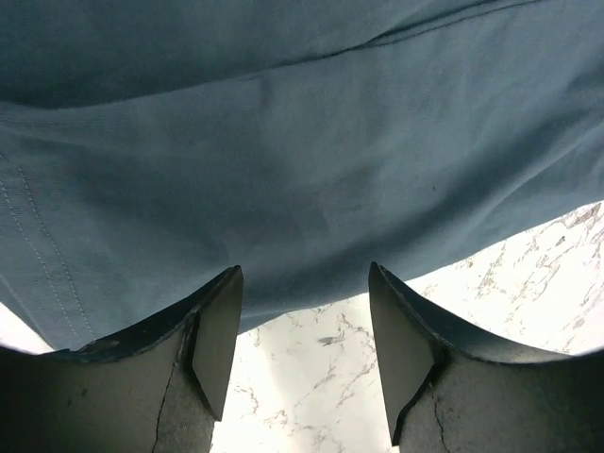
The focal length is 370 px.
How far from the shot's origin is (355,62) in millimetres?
138

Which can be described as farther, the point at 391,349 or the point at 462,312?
the point at 462,312

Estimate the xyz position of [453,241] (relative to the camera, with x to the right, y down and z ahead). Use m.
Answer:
(0.077, 0.007, 0.194)

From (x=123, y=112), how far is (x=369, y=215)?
0.369 feet

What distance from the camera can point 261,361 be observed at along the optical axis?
211mm

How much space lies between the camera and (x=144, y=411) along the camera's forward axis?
6.1 cm

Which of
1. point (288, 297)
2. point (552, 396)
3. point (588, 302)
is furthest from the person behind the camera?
point (588, 302)

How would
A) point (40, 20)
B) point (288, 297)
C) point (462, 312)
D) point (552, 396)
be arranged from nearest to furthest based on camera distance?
point (552, 396), point (40, 20), point (288, 297), point (462, 312)

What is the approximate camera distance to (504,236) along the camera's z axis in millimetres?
211

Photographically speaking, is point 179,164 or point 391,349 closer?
point 391,349

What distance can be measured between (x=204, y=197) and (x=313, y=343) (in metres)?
0.116

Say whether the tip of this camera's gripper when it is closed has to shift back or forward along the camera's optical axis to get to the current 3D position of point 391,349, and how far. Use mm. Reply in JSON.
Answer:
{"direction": "back", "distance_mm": 41}

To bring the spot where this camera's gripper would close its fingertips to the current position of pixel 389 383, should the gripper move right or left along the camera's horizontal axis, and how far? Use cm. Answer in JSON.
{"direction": "right", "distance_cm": 2.6}

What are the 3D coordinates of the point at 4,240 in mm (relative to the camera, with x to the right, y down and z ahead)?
(-106, 4, 128)

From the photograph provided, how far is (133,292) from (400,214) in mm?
129

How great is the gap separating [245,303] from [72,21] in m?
0.123

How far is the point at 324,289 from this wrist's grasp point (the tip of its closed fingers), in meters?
0.040

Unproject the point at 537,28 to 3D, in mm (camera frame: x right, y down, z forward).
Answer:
(98, -85, 156)

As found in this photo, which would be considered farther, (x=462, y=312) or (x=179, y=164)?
(x=462, y=312)

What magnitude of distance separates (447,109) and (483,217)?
63mm

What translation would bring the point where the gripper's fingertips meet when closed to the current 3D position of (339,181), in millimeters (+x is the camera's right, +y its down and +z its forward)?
(16, -39, 14)

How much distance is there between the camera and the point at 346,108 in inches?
5.77

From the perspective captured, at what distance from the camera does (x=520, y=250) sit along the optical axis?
0.237 meters

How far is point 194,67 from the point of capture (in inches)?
4.74

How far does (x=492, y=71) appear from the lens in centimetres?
15.9

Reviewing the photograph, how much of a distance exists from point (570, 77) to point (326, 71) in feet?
0.413

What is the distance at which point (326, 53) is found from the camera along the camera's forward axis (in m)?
0.133
